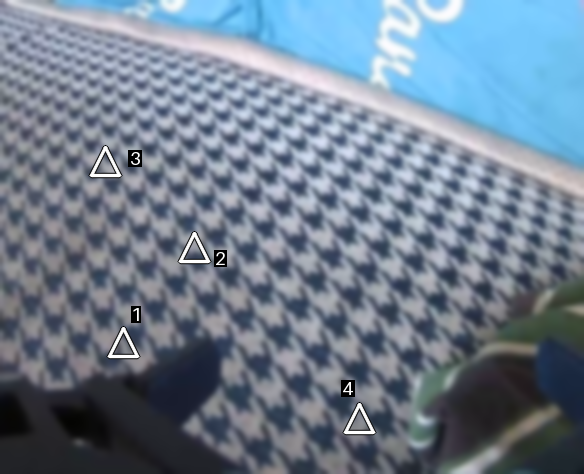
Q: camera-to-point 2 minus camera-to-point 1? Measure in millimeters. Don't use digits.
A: forty-eight millimetres
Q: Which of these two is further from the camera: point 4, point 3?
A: point 3
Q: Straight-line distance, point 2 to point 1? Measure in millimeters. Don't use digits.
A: eighty-one millimetres
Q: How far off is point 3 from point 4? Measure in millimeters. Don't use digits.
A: two hundred seventy-one millimetres
